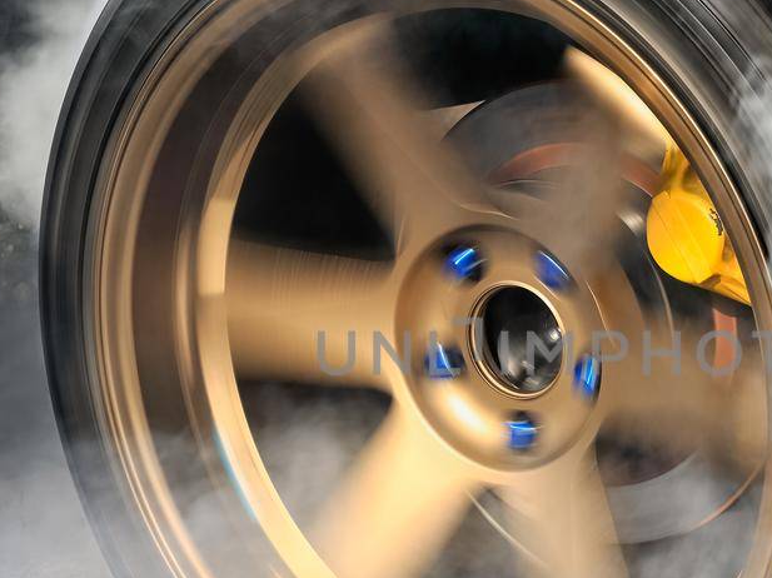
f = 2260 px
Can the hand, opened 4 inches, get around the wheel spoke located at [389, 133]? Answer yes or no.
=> yes
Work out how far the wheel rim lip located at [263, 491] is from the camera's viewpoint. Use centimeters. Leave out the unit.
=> 137.9
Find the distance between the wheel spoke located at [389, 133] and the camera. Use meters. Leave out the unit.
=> 1.330
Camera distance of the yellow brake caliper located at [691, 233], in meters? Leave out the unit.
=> 1.228
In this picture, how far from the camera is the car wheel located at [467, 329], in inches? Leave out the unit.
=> 51.8
